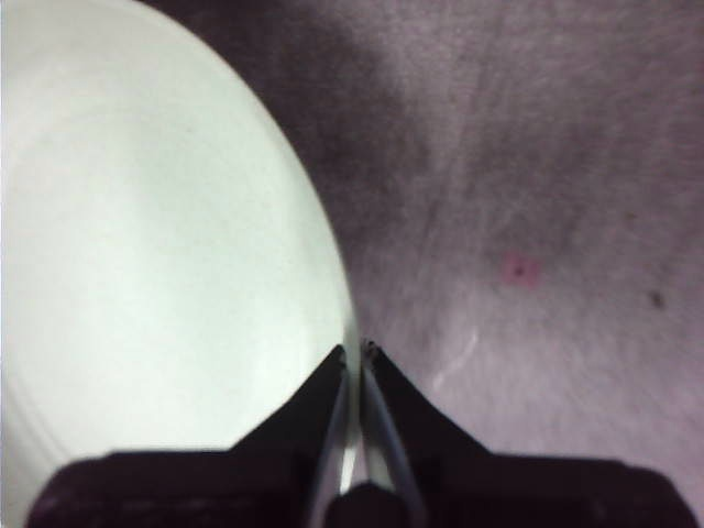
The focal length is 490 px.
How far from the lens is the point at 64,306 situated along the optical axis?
0.190m

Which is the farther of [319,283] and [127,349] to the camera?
[127,349]

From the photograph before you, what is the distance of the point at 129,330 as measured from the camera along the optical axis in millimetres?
185

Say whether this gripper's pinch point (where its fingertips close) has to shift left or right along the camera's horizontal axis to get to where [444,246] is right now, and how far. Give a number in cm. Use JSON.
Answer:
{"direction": "right", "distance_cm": 2.6}

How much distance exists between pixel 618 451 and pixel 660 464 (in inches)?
0.48

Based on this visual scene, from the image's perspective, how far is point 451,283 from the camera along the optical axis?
15.8 centimetres

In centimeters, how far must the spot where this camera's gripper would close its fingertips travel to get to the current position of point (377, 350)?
0.9

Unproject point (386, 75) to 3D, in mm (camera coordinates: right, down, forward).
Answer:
(8, -57, 151)

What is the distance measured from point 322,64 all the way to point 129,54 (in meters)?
0.061

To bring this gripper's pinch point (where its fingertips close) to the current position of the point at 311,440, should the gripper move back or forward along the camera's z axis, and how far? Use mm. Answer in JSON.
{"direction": "back", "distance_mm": 40}

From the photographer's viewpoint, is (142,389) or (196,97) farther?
(142,389)

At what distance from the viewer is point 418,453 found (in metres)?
0.080

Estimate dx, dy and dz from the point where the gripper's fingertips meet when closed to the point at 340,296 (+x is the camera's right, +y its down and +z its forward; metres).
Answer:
(-0.007, -0.019, 0.035)

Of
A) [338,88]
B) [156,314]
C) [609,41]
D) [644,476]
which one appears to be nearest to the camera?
[644,476]

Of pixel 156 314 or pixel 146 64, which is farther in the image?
pixel 156 314

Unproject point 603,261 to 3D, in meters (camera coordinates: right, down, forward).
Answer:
(0.070, 0.000, 0.145)

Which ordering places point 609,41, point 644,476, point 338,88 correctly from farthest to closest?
1. point 338,88
2. point 609,41
3. point 644,476

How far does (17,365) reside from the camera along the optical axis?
0.651 ft

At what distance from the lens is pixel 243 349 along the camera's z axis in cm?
17.3

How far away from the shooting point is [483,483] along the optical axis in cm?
5.5

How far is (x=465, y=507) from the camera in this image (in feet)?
0.178

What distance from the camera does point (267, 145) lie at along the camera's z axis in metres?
0.156

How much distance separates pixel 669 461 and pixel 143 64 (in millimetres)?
203

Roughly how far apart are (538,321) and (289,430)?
0.313 feet

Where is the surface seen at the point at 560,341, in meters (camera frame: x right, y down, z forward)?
(0.061, 0.024, 0.152)

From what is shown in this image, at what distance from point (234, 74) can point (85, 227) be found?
0.259ft

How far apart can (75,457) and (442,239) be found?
0.539 ft
